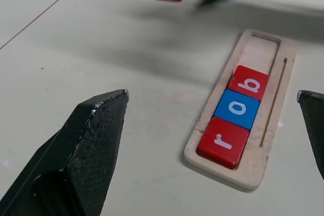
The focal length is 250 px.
[INFO] the light-wood tray at (267, 55) width (real): 62mm
[INFO] sensor-to-light-wood tray at (267, 55) distance: 268mm
